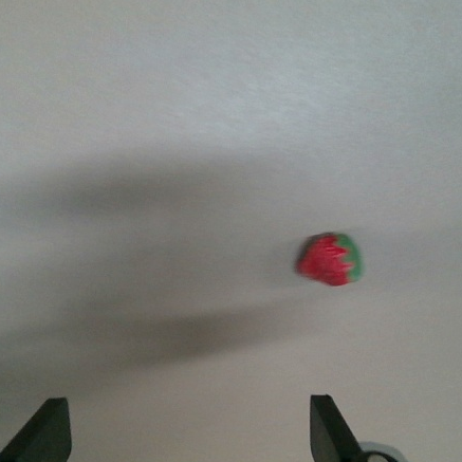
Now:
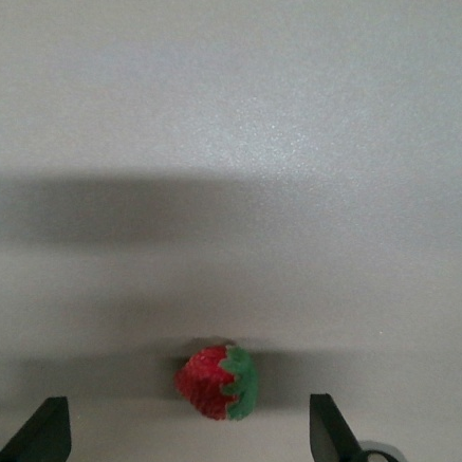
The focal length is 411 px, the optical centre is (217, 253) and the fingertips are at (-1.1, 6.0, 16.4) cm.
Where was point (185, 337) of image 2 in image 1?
[302, 237]
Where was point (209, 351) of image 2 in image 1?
[325, 240]
